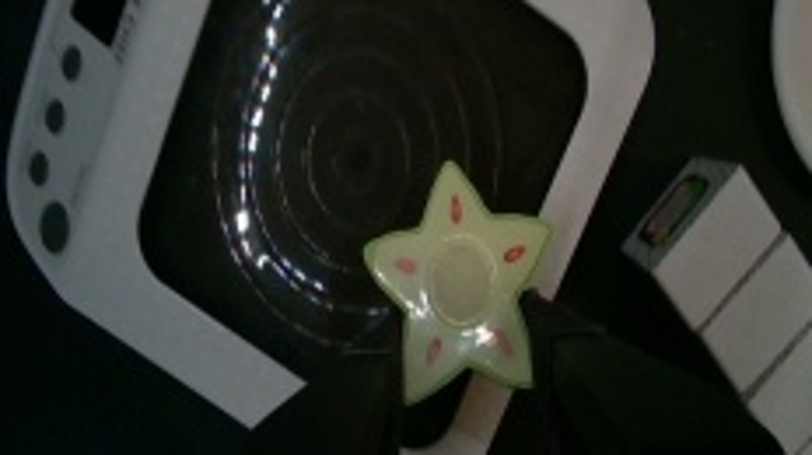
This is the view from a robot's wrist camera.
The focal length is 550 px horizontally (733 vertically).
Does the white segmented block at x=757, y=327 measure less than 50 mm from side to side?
yes
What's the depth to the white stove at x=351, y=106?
about 20.0 cm
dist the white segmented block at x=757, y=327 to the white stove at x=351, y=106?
about 14.9 cm
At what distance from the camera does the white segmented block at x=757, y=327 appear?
about 17.4 cm
